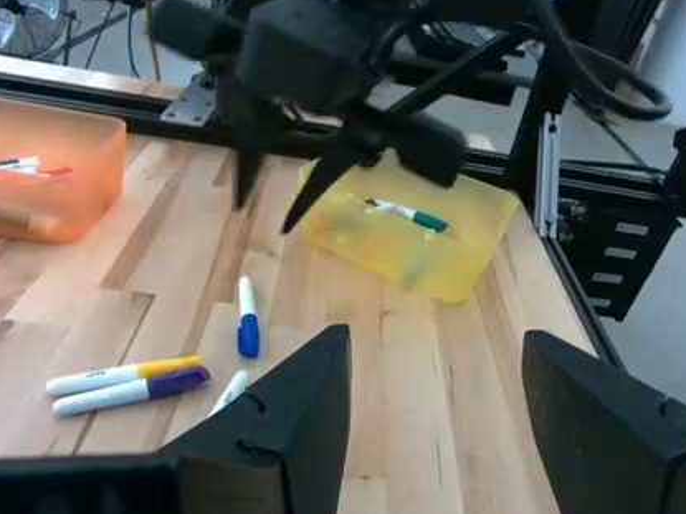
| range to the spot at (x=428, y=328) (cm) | 43.7 |
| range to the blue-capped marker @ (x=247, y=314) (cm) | 40.6 |
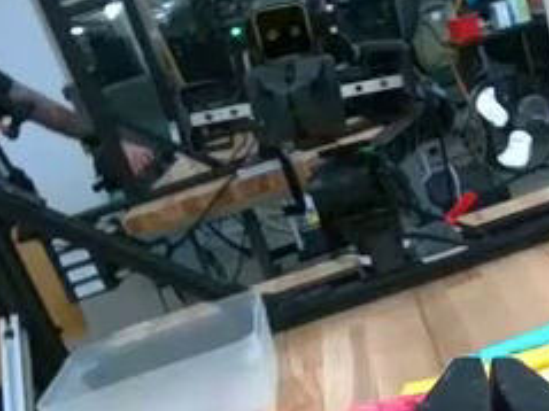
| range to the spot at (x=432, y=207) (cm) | 82.2 |
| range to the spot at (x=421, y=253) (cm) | 77.8 |
